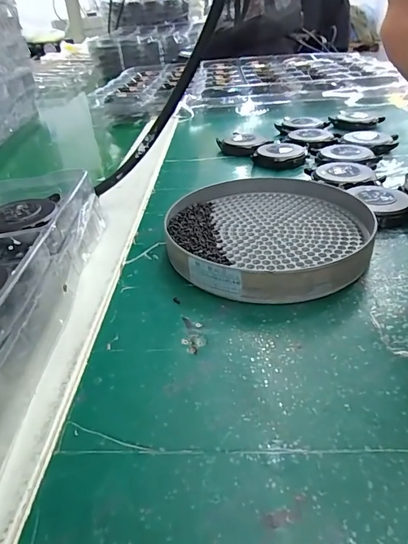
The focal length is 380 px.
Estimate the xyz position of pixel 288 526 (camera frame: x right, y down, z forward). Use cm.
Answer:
(2.3, 6.8, 10.2)

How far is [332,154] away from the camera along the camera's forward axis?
0.318m

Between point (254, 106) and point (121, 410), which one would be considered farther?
point (254, 106)

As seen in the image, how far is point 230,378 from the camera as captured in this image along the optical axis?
14.5 centimetres

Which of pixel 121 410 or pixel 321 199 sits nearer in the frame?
pixel 121 410

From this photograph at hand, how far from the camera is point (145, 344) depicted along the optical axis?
163 millimetres

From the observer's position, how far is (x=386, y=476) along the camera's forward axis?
0.112 meters

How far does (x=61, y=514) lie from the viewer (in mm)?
108

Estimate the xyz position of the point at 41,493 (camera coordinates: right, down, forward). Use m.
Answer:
(-0.048, 0.066, 0.113)

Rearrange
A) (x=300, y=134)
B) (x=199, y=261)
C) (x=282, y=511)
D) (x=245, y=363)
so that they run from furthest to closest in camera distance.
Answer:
(x=300, y=134) > (x=199, y=261) > (x=245, y=363) > (x=282, y=511)

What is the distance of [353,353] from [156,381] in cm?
7.9

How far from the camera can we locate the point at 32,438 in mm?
128

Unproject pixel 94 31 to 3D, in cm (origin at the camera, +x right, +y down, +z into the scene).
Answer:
(-53.4, -117.4, 186.3)

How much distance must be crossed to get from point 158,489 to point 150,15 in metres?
1.726

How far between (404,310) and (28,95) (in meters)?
0.673

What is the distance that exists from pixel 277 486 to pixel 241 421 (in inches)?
0.93

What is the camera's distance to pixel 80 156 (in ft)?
3.492

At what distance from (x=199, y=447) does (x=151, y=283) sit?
0.317 feet

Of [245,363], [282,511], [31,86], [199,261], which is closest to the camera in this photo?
[282,511]

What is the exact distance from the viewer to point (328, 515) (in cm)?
10.4

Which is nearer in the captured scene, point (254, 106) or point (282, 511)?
point (282, 511)

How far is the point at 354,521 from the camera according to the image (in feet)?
0.335
